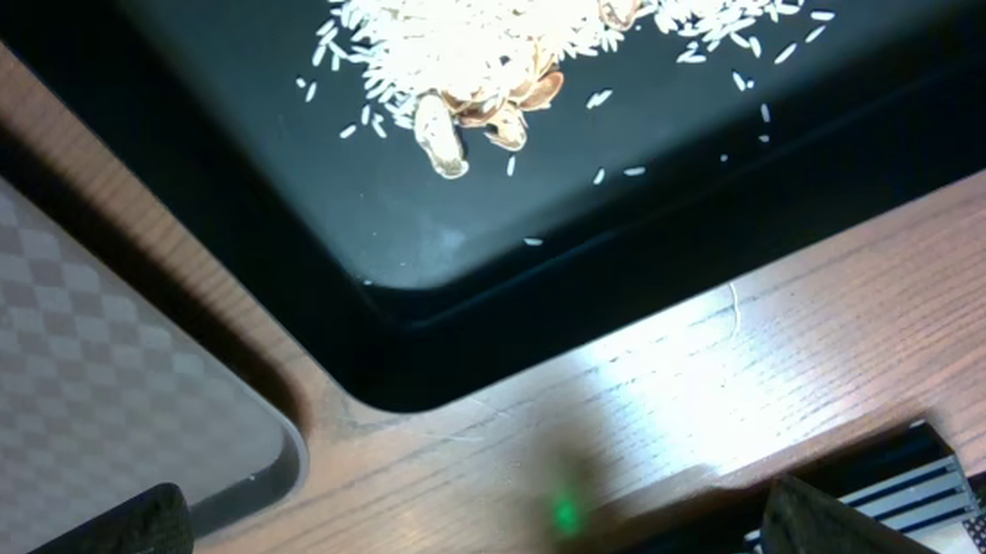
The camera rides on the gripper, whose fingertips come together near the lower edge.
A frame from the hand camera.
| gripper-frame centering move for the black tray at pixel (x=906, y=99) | 13.8 cm right, then 5.9 cm up |
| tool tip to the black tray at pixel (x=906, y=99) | 19.3 cm |
